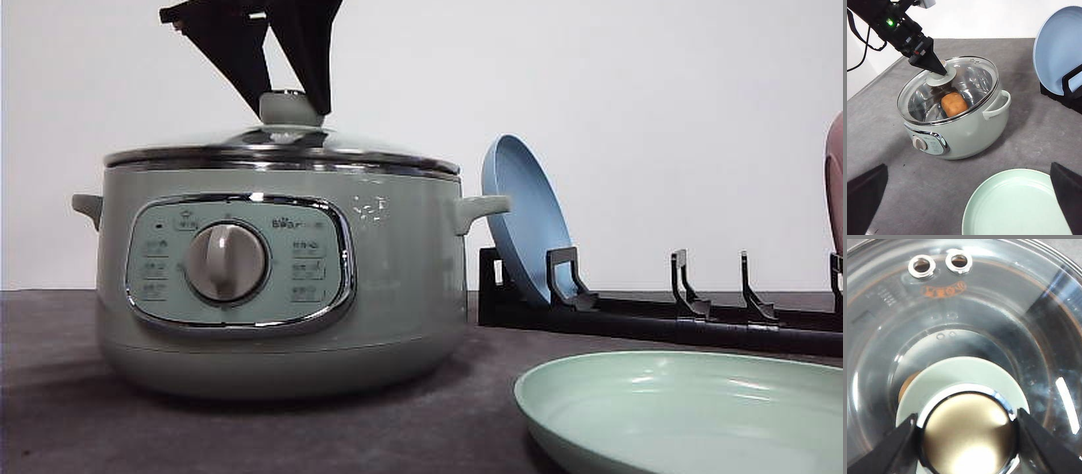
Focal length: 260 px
**Could you tell me how far apart the lid knob at <968, 439> and the spot at <896, 269> really are (cm)?**
The lid knob at <968, 439> and the spot at <896, 269> are 11.4 centimeters apart.

**Could you tell me how far apart the spot at <957, 316> and the spot at <872, 451> really are (cm)?**
The spot at <957, 316> and the spot at <872, 451> are 18.2 centimeters apart.

**Could you tell me how far apart the spot at <892, 415> and the spot at <950, 301> really are (cm)?**
The spot at <892, 415> and the spot at <950, 301> are 12.9 centimeters apart.

